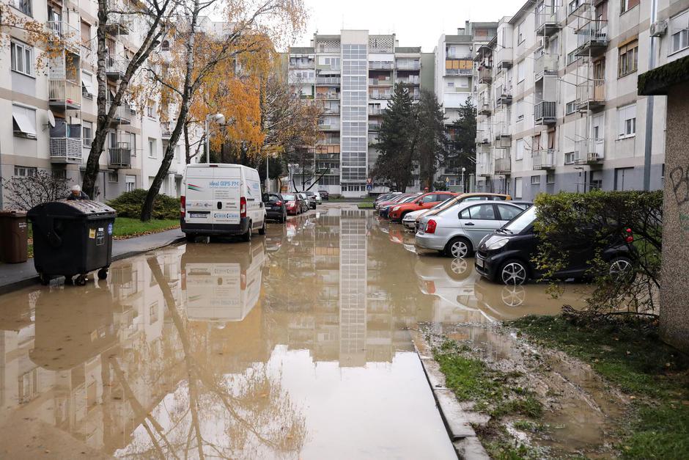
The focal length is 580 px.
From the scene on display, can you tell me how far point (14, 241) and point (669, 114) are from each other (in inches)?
505

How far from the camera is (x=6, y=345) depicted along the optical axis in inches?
273

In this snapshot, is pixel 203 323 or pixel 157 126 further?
pixel 157 126

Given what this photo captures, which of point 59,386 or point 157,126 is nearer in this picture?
point 59,386

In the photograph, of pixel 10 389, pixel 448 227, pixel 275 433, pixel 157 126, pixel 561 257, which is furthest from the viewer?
pixel 157 126

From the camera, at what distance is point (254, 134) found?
34.1 metres

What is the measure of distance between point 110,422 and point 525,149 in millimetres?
43332

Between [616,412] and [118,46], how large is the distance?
40.4 m

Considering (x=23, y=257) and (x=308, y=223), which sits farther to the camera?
(x=308, y=223)

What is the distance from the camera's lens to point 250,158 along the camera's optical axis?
42.7m

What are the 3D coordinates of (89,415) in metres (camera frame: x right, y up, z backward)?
(-2.10, -1.52, -4.78)

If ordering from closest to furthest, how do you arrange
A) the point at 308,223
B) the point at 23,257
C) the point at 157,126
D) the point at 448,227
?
1. the point at 23,257
2. the point at 448,227
3. the point at 308,223
4. the point at 157,126

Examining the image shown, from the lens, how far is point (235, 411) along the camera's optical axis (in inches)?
193

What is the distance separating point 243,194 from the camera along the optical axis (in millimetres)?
19234

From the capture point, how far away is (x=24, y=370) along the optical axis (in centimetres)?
592

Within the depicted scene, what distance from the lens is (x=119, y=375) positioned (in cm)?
579

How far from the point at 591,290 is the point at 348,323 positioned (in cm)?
519

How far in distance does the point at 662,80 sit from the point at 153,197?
935 inches

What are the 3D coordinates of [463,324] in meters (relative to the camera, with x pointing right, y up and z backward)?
(1.68, -1.33, -8.19)

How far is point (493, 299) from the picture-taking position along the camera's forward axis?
403 inches

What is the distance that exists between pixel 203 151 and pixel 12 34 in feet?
89.4

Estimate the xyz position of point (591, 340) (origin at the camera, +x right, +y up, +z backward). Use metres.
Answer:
(2.93, -1.31, -6.88)

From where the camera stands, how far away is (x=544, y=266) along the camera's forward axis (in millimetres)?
8133
